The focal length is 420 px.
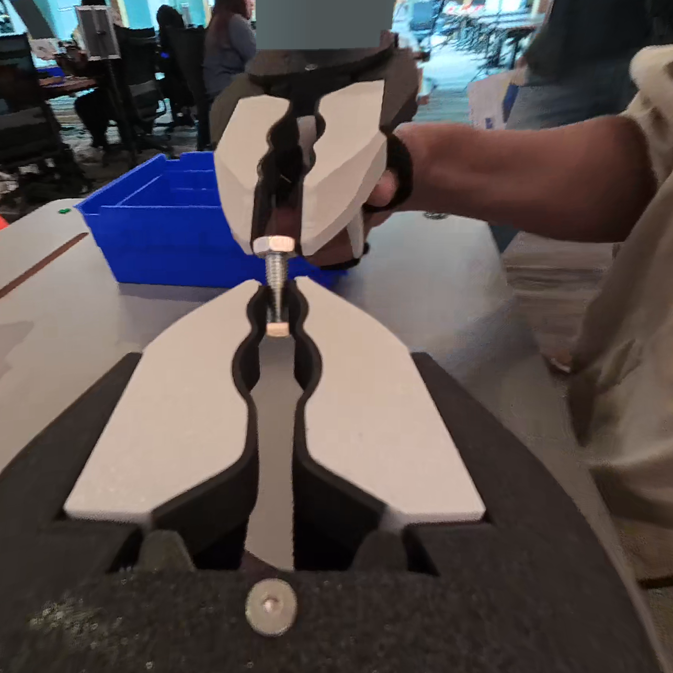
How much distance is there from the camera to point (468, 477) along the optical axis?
73 mm

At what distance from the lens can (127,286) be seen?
1.554ft

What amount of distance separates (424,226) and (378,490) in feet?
1.832

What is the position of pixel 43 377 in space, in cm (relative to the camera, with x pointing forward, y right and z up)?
(34.9, -26.9, -3.6)

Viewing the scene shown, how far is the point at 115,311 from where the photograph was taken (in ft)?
1.417

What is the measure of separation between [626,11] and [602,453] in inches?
41.32

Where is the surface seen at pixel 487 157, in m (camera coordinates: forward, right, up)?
(0.310, 0.102, 0.128)

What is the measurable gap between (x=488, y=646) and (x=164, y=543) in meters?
0.041

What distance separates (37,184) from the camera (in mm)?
2612

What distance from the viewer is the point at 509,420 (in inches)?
12.74

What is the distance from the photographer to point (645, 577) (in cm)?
30.7

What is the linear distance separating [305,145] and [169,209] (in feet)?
0.817

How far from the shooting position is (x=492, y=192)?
12.65 inches

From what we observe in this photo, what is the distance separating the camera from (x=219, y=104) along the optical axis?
7.26 inches

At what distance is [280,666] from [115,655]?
0.018m

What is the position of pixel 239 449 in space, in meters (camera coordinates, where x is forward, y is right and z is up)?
(0.072, -0.018, -0.019)

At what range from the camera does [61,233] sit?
604mm
